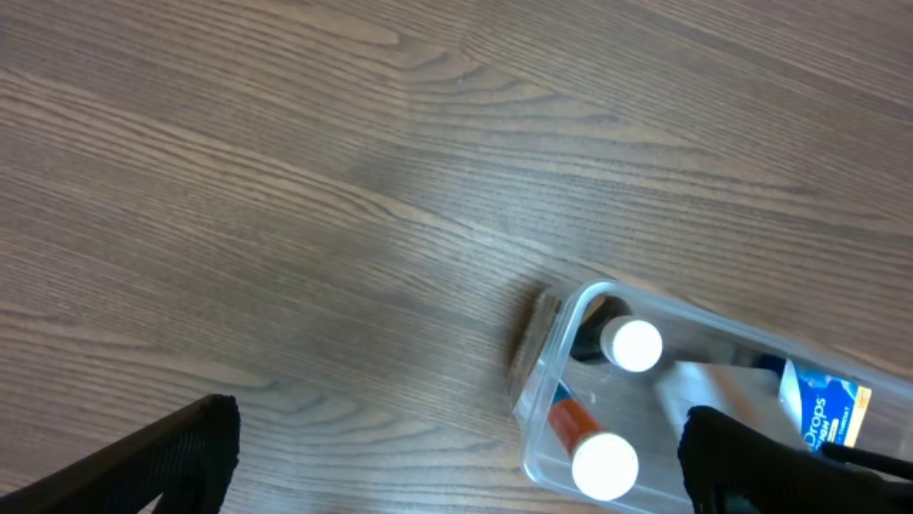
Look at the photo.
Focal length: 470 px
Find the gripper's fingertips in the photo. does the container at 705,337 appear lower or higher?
higher
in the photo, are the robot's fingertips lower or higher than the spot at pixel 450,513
higher
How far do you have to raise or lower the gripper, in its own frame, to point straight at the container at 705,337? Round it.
6 in down
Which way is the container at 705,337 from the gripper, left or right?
right
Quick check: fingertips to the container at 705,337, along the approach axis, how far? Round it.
10 in
